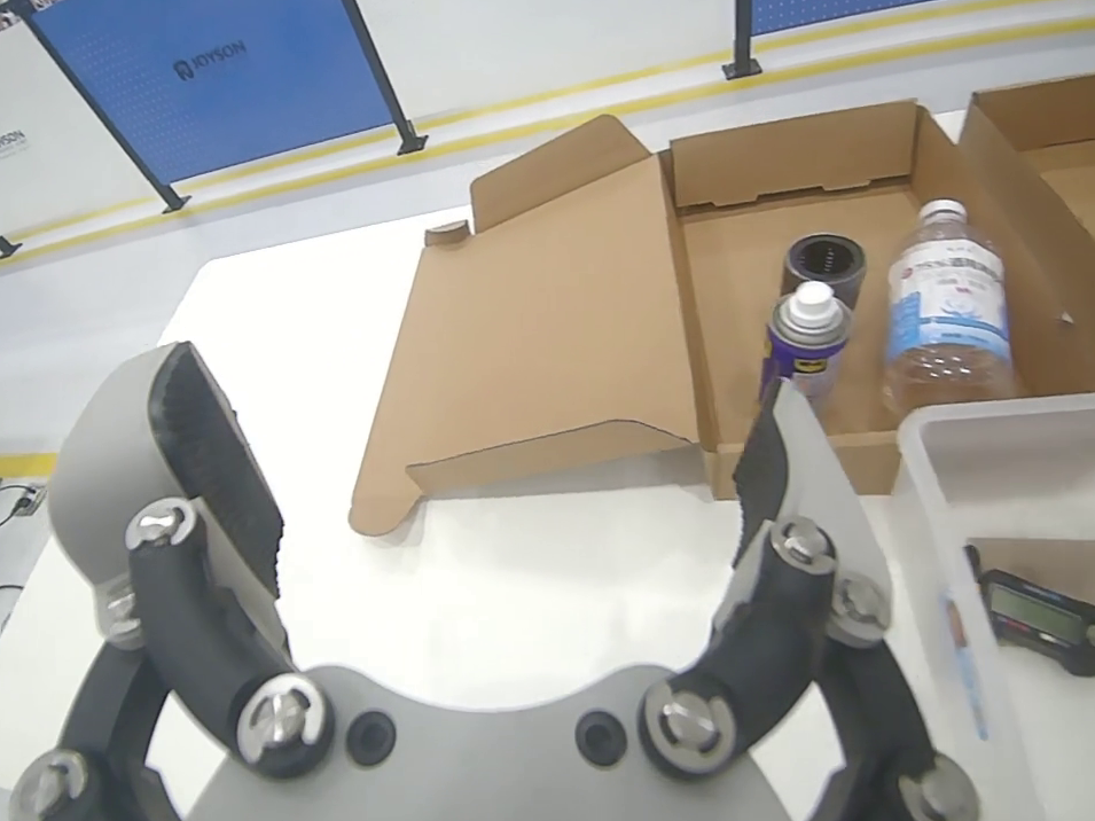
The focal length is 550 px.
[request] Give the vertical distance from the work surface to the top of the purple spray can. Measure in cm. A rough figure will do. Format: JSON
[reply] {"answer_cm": 12}
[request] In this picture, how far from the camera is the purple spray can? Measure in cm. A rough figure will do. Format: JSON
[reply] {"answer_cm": 30}
